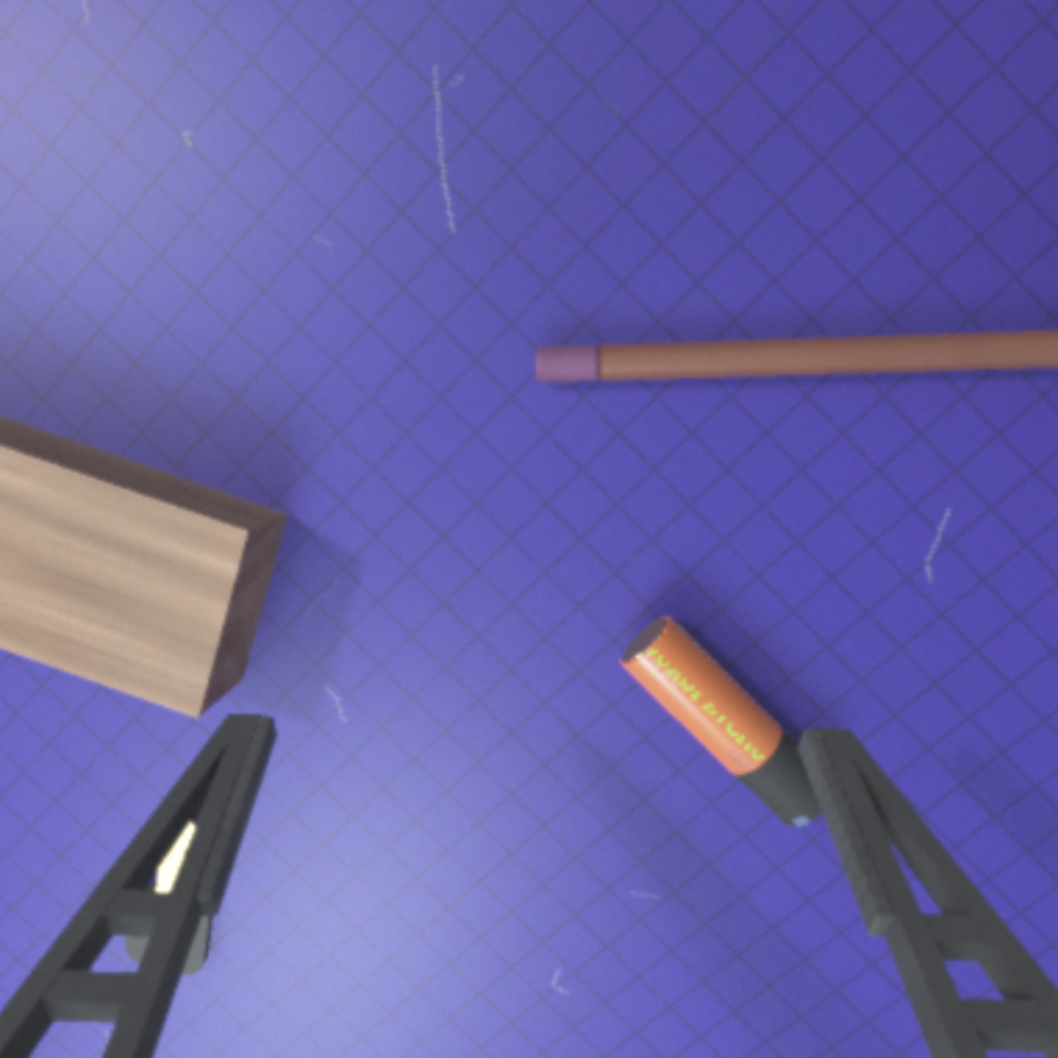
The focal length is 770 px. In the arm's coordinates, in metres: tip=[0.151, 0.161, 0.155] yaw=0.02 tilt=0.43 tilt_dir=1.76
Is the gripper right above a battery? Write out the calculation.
Battery: at (723, 717)
Spot straight below the gripper: (548, 617)
Gap right in the picture: about 0.037 m
Gap up in the picture: about -0.016 m
Picture right, in the arm's axes = (cos(yaw), sin(yaw)) = (cos(0.02), sin(0.02)) = (1.000, 0.020)
Picture up, in the arm's axes = (-sin(yaw), cos(yaw)) = (-0.020, 1.000)
Move = gap right * picture right + gap up * picture up = 0.037 * (1.000, 0.020) + (-0.016) * (-0.020, 1.000) = (0.037, -0.015) m
Goal = tip + move = (0.151, 0.161) + (0.037, -0.015) = (0.188, 0.146) m
Length of the move = sqrt(0.037^2 + (-0.015)^2) = 0.040 m
Lined up (within 0.02 m)? 0.040 >= 0.02, so no
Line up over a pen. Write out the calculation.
Pen: at (876, 354)
Spot straight below the gripper: (548, 617)
Gap right in the picture: about 0.062 m
Gap up in the picture: about 0.057 m
Picture right, in the arm's axes = (cos(yaw), sin(yaw)) = (cos(0.02), sin(0.02)) = (1.000, 0.020)
Picture up, in the arm's axes = (-sin(yaw), cos(yaw)) = (-0.020, 1.000)
Move = gap right * picture right + gap up * picture up = 0.062 * (1.000, 0.020) + 0.057 * (-0.020, 1.000) = (0.061, 0.058) m
Goal = tip + move = (0.151, 0.161) + (0.061, 0.058) = (0.212, 0.219) m
Length of the move = sqrt(0.061^2 + 0.058^2) = 0.084 m
Lined up to begin with (within 0.02 m)? 0.084 >= 0.02, so no
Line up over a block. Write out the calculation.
Block: at (48, 548)
Spot straight below the gripper: (548, 617)
Gap right in the picture: about -0.101 m
Gap up in the picture: about 0.016 m
Picture right, in the arm's axes = (cos(yaw), sin(yaw)) = (cos(0.02), sin(0.02)) = (1.000, 0.020)
Picture up, in the arm's axes = (-sin(yaw), cos(yaw)) = (-0.020, 1.000)
Move = gap right * picture right + gap up * picture up = -0.101 * (1.000, 0.020) + 0.016 * (-0.020, 1.000) = (-0.101, 0.014) m
Goal = tip + move = (0.151, 0.161) + (-0.101, 0.014) = (0.050, 0.175) m
Length of the move = sqrt((-0.101)^2 + 0.014^2) = 0.102 m
Lined up to begin with (within 0.02 m)? 0.102 >= 0.02, so no
